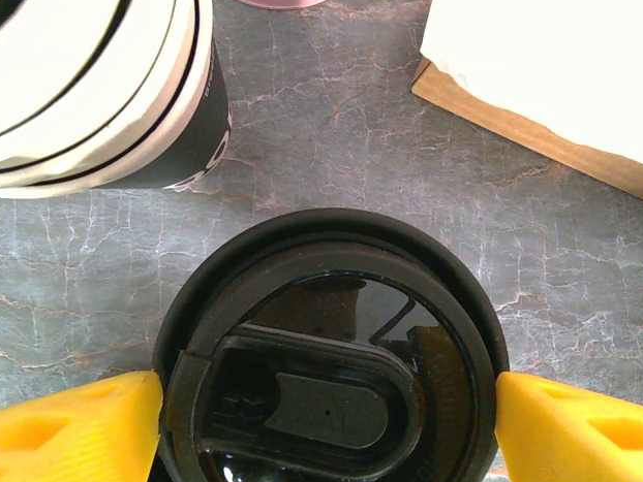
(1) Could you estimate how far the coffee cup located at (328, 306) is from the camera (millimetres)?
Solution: 88 millimetres
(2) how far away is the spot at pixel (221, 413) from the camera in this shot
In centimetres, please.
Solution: 8.5 centimetres
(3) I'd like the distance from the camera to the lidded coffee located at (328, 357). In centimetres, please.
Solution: 8.6 centimetres
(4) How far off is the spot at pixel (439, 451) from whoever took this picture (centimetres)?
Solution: 9.1 centimetres
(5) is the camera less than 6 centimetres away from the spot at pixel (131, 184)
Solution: No
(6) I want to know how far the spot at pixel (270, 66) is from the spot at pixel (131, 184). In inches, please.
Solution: 4.1 inches
